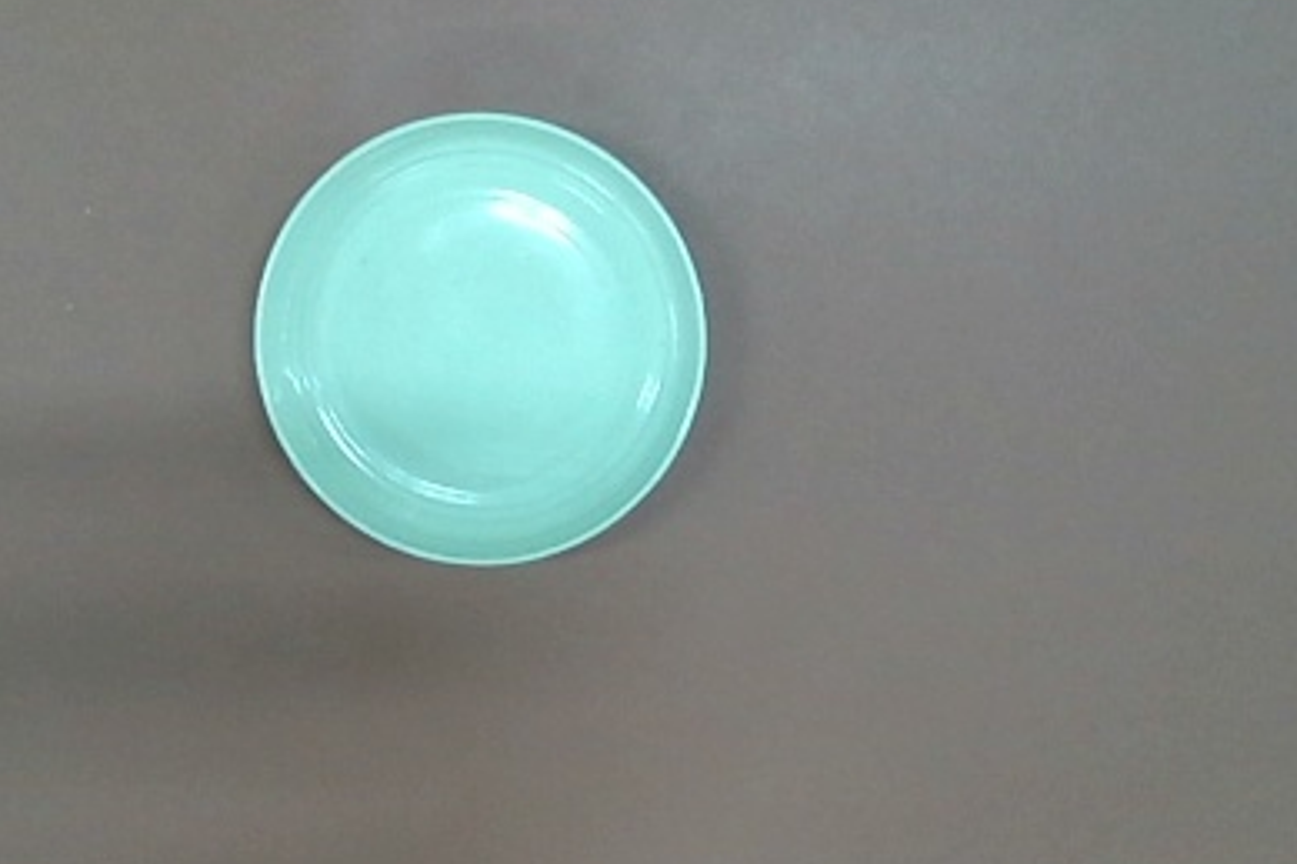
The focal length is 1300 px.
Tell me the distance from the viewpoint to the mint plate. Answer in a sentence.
The photo places the mint plate at a depth of 58.6 centimetres.
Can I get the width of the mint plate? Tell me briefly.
The mint plate has a width of 19.9 centimetres.
